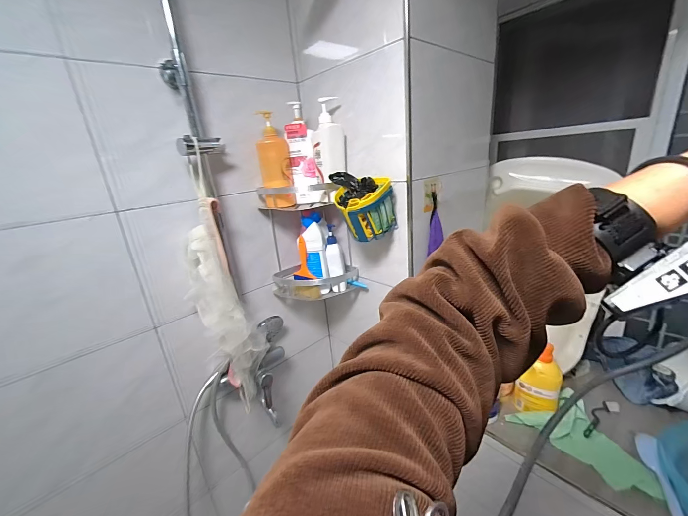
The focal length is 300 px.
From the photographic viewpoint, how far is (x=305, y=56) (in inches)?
36.78

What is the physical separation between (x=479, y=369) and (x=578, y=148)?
169.2cm

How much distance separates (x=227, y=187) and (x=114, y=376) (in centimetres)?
55.4

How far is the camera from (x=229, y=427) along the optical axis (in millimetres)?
939

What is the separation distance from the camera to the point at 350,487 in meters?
0.150

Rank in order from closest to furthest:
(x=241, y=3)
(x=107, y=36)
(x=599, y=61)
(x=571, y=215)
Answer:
1. (x=571, y=215)
2. (x=107, y=36)
3. (x=241, y=3)
4. (x=599, y=61)

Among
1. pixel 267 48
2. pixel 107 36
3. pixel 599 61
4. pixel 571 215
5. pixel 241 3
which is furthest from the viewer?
pixel 599 61

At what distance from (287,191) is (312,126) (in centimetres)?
24.2

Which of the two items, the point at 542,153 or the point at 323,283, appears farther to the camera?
the point at 542,153

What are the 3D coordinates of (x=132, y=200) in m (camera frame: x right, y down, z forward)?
(-0.526, -0.143, 0.735)

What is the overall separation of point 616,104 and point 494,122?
1.615 ft

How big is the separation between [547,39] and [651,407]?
148.0 cm

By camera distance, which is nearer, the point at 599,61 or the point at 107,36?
the point at 107,36

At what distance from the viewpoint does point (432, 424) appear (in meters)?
0.186

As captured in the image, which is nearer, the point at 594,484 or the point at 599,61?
the point at 594,484

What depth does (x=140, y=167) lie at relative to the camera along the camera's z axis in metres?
0.757

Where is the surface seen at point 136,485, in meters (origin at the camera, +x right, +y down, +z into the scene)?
(-0.555, 0.609, 0.792)

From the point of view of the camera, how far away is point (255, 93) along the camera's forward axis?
857 mm

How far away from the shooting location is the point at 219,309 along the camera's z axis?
2.475ft

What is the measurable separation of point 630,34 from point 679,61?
12.13 inches

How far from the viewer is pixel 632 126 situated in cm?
105.9

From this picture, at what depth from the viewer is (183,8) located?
2.204 ft

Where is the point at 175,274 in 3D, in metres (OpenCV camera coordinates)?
(-0.475, 0.046, 0.836)
